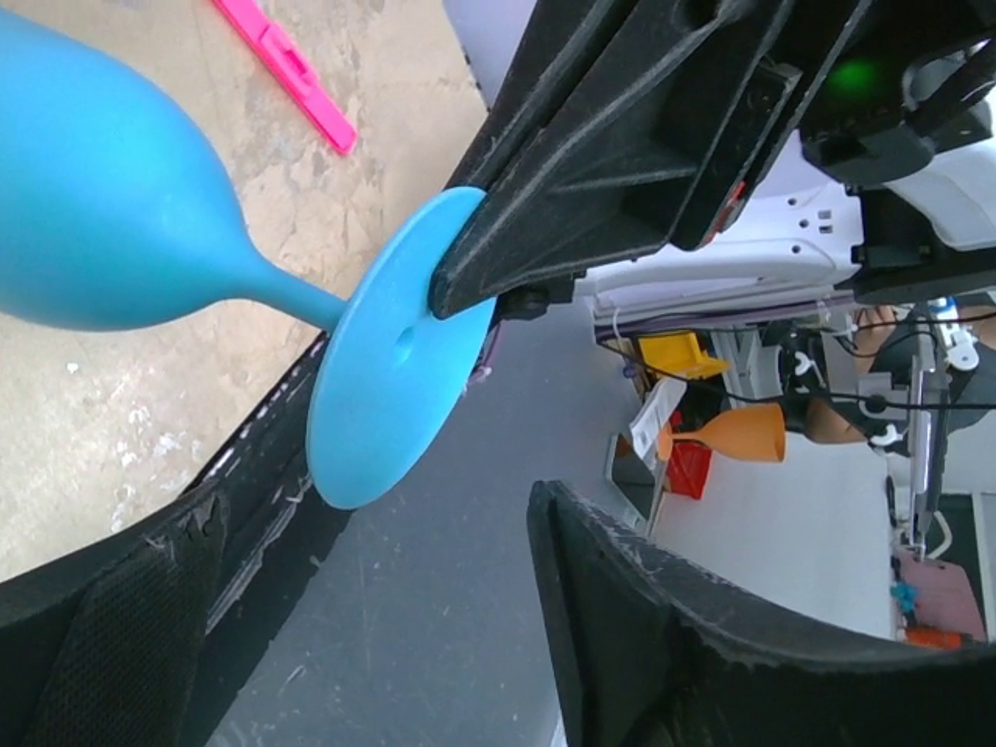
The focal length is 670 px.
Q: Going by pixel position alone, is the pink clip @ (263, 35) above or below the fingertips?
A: The pink clip @ (263, 35) appears above the fingertips in the 2D image.
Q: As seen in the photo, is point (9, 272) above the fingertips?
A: Yes.
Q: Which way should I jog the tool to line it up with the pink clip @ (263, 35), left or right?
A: Going by the photo, left.
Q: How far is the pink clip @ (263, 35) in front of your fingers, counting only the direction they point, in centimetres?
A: That'd be 41 centimetres.
